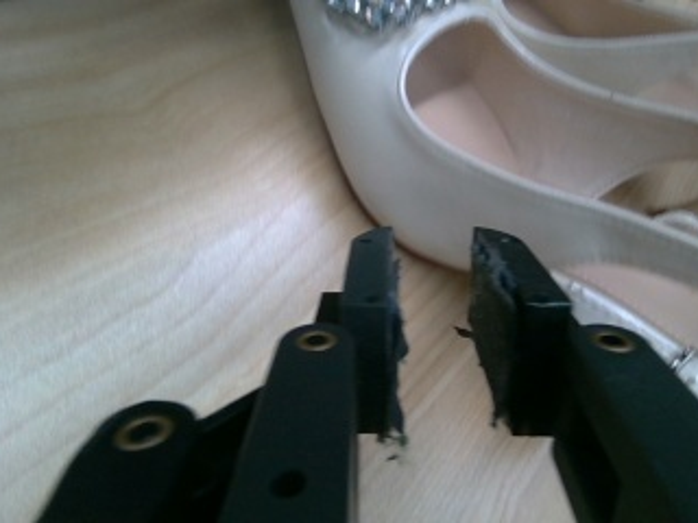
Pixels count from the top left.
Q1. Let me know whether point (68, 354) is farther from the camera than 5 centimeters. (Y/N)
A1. Y

